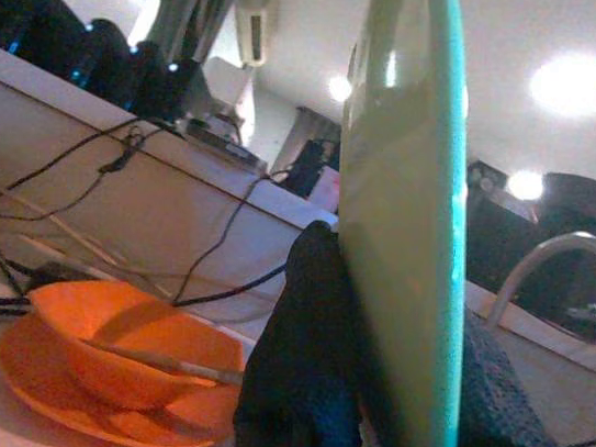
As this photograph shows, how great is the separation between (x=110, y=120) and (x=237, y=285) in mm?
260

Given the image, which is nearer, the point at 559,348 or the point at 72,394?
the point at 72,394

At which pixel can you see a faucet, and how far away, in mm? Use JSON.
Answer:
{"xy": [535, 254], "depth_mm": 545}

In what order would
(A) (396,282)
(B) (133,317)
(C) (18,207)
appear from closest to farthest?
1. (A) (396,282)
2. (B) (133,317)
3. (C) (18,207)

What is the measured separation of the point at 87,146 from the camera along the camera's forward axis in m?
0.57

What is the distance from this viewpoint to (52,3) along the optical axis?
0.60m

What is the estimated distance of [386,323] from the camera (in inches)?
2.51

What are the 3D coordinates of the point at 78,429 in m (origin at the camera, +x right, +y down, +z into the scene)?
(-0.145, 0.136, 0.295)

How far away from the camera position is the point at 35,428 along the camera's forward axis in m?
0.30

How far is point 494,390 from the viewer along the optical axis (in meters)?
0.06

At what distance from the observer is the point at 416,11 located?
0.06 metres

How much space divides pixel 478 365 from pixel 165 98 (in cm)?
61.8

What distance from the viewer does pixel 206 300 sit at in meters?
0.54

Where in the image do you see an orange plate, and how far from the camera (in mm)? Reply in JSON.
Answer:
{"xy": [94, 403], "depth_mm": 347}

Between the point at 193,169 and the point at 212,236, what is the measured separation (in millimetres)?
89

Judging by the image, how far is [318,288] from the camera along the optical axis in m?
0.07

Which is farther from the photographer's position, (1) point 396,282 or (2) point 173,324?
(2) point 173,324

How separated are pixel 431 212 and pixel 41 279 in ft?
1.80

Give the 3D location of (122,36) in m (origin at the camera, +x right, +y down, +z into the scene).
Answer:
(-0.251, -0.266, 0.637)
